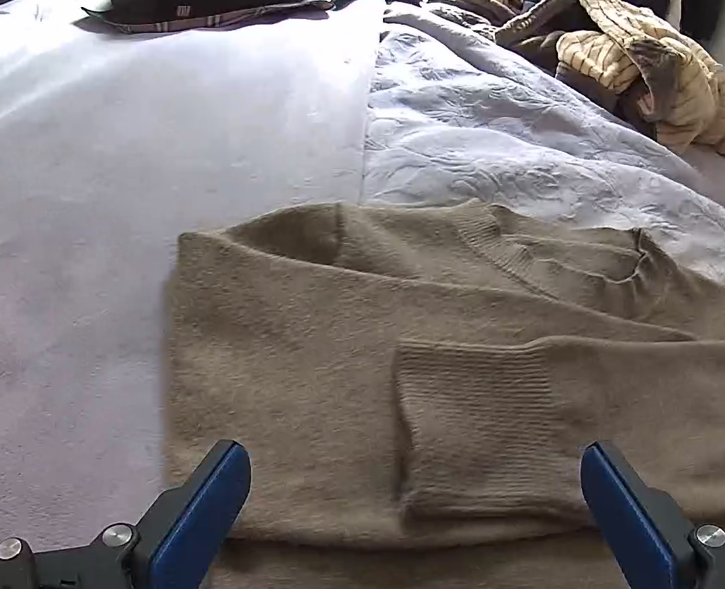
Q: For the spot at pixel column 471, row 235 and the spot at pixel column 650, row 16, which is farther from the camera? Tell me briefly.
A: The spot at pixel column 650, row 16 is farther.
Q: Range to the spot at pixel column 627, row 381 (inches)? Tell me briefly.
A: Estimated at 8.3 inches.
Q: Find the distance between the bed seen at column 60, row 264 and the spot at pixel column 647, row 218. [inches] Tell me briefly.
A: It comes to 17.0 inches.
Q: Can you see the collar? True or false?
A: true
